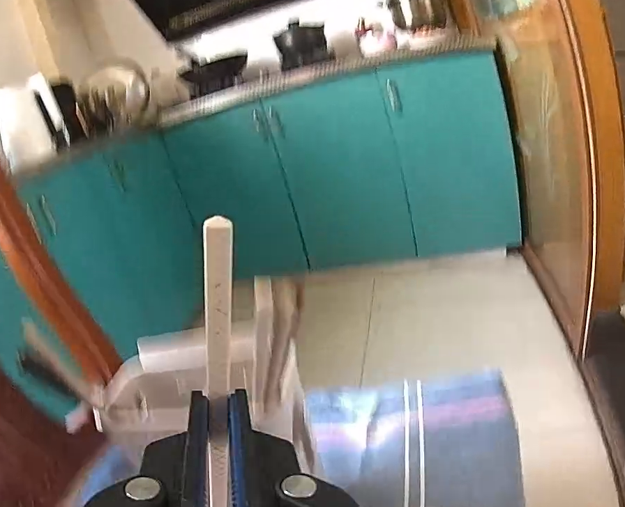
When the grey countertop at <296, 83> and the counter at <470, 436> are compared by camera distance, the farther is the grey countertop.
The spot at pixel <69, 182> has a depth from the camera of 1.08 m.
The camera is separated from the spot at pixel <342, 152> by 1.55 m.
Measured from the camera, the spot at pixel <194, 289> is 1.69 m away.
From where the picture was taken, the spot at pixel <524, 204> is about 1.51 m away.
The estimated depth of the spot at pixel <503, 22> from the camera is 1.18 m.
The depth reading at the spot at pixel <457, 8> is 1.61 m.
